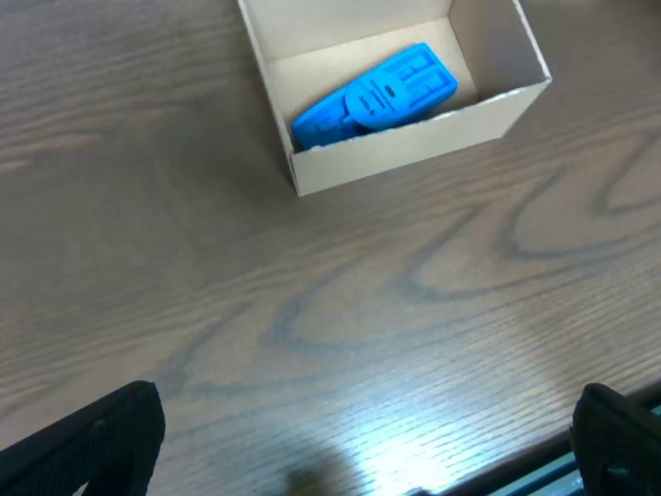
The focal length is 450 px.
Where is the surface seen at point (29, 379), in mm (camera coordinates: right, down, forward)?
(-233, 102, 363)

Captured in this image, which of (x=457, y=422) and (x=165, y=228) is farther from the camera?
(x=165, y=228)

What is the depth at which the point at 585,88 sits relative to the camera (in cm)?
40.3

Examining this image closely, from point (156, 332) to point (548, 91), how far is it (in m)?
0.41

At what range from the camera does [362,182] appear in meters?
0.39

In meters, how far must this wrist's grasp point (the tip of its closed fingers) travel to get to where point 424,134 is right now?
0.26

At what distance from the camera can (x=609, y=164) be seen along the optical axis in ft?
1.28

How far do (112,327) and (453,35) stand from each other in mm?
395

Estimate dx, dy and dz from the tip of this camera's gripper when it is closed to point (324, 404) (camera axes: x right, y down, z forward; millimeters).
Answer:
(-11, 90, 262)

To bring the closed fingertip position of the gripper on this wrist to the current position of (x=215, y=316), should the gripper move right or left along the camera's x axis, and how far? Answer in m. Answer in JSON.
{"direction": "left", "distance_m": 0.099}

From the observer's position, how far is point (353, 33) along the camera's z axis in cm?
40.1

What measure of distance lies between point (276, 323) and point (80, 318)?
155mm

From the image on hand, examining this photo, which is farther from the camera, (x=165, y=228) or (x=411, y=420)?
(x=165, y=228)

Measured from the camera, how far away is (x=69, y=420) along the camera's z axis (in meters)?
0.08

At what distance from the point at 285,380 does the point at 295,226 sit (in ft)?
0.41

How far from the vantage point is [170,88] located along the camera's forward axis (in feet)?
1.33

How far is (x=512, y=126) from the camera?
0.40m

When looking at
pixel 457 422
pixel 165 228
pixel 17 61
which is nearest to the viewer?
pixel 457 422

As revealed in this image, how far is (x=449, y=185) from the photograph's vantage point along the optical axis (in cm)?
38.7

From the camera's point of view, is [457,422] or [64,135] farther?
[64,135]

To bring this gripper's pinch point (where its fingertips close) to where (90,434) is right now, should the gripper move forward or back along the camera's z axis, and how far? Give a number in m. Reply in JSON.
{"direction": "back", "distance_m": 0.020}

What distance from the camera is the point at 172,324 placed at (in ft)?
1.21

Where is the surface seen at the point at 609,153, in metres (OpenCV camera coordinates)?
(0.257, -0.087, 0.391)

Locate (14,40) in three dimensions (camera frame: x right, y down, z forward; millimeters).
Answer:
(-279, -184, 415)

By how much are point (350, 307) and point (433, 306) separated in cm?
6.9

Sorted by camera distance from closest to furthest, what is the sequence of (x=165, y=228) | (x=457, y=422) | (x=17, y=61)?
(x=457, y=422) < (x=165, y=228) < (x=17, y=61)

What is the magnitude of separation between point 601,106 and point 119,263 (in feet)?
1.48
